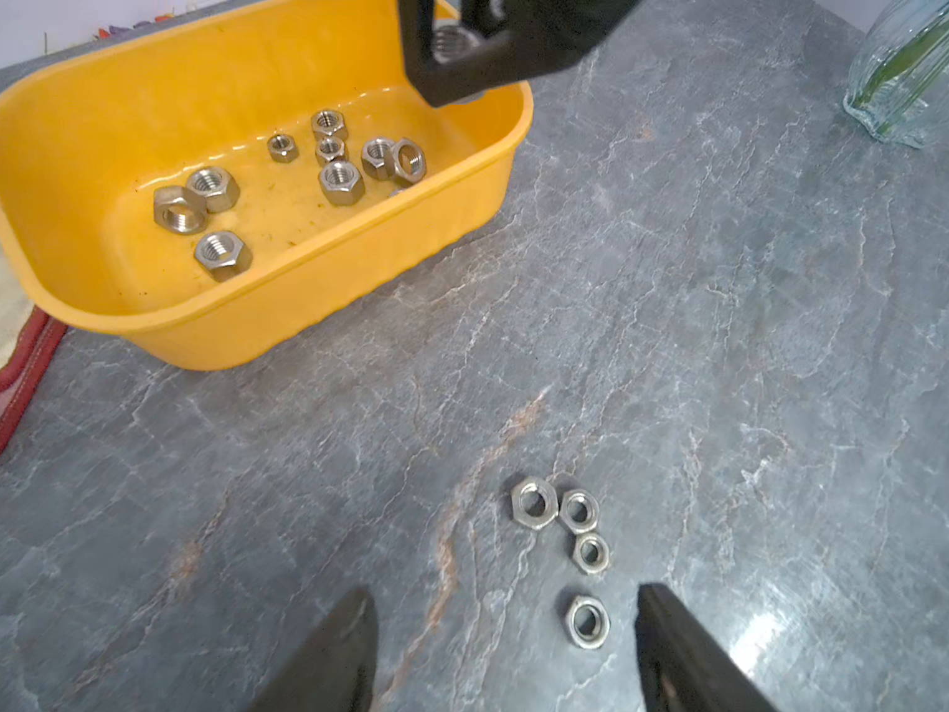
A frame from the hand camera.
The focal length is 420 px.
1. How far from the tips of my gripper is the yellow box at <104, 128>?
308 mm.
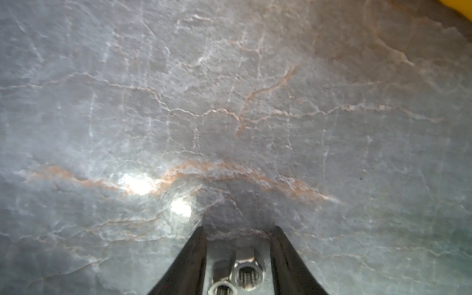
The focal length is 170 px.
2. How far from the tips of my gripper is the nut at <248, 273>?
19 mm.
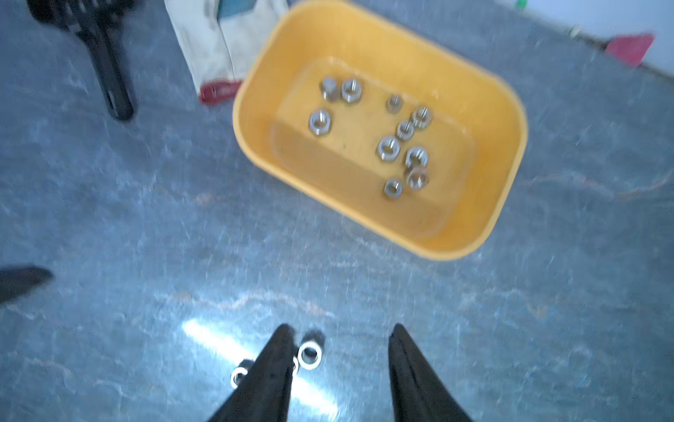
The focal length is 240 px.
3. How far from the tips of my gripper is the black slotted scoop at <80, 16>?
435 mm.
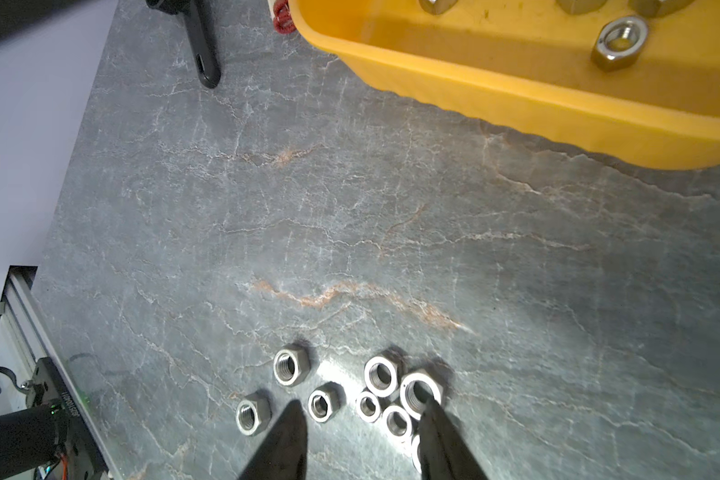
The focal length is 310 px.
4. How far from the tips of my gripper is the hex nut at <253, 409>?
161 mm.
